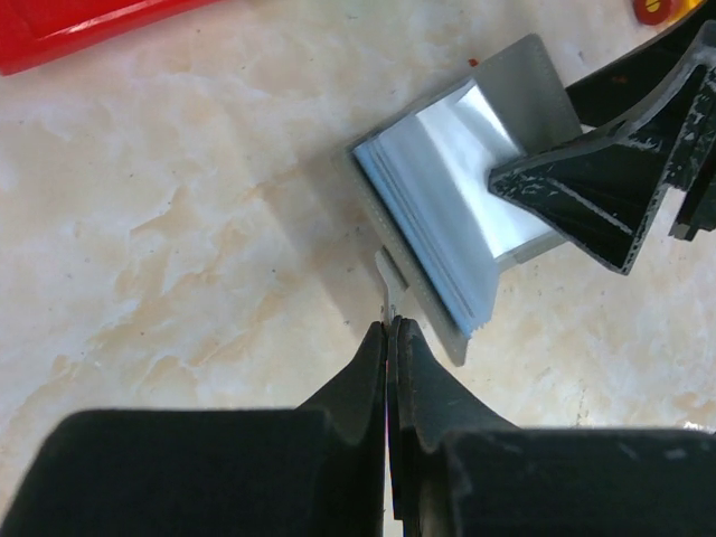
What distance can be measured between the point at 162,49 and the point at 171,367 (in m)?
0.133

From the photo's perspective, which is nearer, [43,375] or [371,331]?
[371,331]

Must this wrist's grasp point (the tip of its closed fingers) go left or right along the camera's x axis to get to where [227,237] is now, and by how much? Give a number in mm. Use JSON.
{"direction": "left", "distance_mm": 69}

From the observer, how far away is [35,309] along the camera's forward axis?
19.1 cm

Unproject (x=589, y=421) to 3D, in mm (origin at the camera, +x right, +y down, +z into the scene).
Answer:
(151, 100, 302)

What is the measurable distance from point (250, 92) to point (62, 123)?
0.074m

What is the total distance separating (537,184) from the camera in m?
0.219

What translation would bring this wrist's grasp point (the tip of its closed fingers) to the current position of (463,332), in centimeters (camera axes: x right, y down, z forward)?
(3.4, 0.9, 5.9)

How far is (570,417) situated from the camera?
0.296 meters

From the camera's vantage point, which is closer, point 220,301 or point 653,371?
point 220,301

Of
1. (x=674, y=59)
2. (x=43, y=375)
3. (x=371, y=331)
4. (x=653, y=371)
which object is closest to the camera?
(x=371, y=331)

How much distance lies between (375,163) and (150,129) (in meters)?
0.095

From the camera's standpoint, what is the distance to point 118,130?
20.1 centimetres

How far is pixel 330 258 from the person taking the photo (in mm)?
235

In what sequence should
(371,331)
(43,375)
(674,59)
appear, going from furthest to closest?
(674,59), (43,375), (371,331)

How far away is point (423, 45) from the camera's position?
0.254m

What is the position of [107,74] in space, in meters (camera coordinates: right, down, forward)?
(-0.099, -0.078, 0.200)

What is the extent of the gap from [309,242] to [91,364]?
0.102 metres

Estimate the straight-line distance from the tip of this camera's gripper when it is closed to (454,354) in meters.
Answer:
0.071

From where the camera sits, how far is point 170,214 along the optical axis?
0.684 ft

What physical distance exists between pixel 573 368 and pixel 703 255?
0.155 m

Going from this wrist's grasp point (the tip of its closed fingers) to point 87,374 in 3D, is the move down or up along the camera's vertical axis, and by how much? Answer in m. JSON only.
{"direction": "down", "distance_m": 0.022}

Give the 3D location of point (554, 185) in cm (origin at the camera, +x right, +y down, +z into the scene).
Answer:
(8.9, -3.8, 21.2)

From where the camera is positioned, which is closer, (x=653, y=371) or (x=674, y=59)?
(x=674, y=59)

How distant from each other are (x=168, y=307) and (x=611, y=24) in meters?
0.322

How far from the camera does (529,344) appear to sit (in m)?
0.283

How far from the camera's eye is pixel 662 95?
153mm
